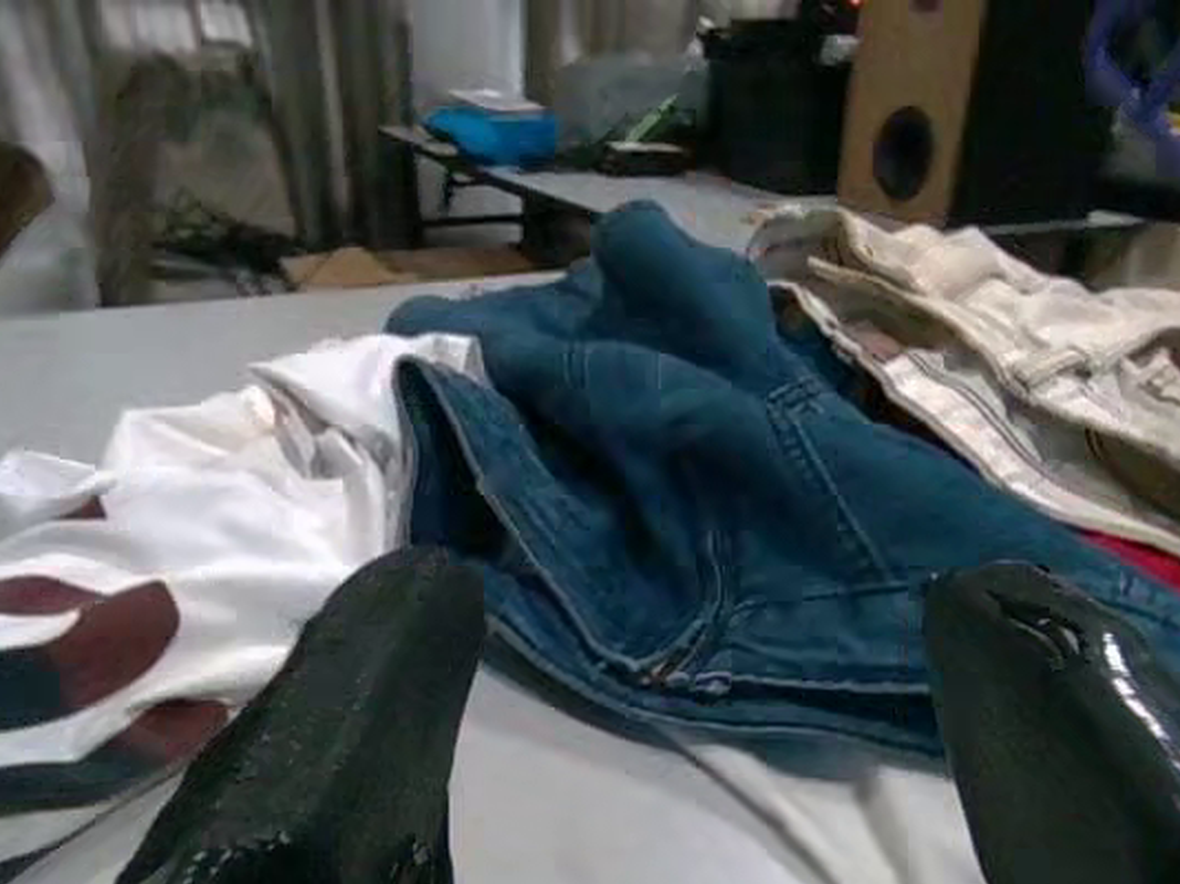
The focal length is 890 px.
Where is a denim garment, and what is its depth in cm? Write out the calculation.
Pixel: (706, 546)
Edge pixels: (679, 721), (899, 433)
Span in the image = √((899 − 679)² + (721 − 433)²) = 362 px
True span ≈ 11.4 cm
Distance from the camera = focal length × true span / span in the image = 890 × 11.4 / 362 = 28.0 cm
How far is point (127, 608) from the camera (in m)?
0.256
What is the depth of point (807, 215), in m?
0.450
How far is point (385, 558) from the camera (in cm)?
9.5
